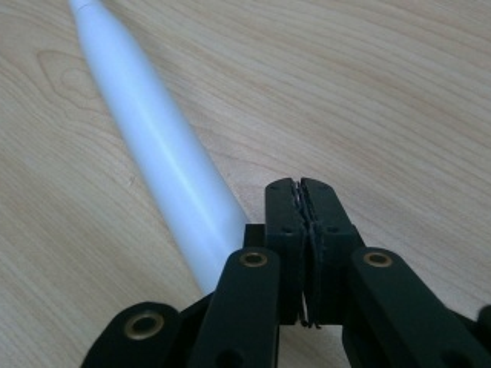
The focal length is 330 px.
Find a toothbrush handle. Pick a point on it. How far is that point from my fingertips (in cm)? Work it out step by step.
Where the fingertips would meet: at (294, 203), depth ≈ 11.2 cm
Toothbrush handle: at (157, 144), depth ≈ 12.9 cm
Ahead = object depth - fingertip depth = 12.9 - 11.2 = 1.7 cm
Right of the fingertips ≈ -5.2 cm
Down from the fingertips ≈ -2.2 cm
Distance = sqrt(ahead^2 + right^2 + down^2) = sqrt(1.7^2 + (-5.2)^2 + (-2.2)^2) = 5.9 cm
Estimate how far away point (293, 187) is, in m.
0.10
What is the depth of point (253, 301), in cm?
5.8
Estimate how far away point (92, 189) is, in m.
0.14
